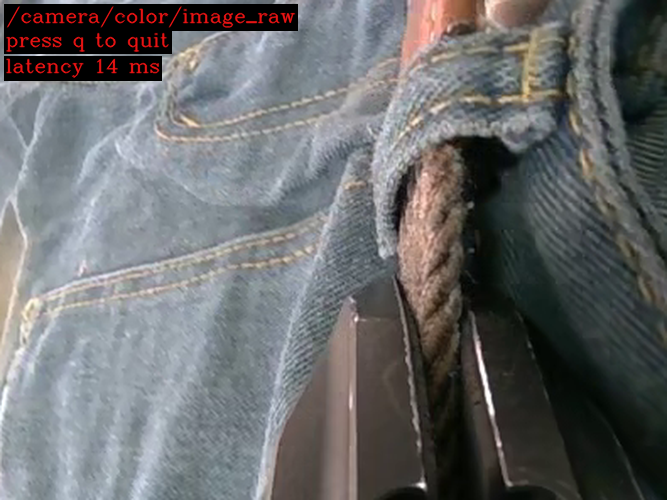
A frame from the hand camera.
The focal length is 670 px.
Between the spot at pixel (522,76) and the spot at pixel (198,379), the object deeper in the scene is the spot at pixel (198,379).
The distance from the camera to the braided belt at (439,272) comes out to 78 mm.
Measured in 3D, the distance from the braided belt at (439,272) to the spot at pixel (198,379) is 94 mm.
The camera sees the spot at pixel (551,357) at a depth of 74 mm.
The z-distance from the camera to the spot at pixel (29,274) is 250 mm.
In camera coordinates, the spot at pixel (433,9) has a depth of 90 mm.
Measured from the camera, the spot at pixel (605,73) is 71 mm away.
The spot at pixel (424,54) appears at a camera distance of 85 mm.
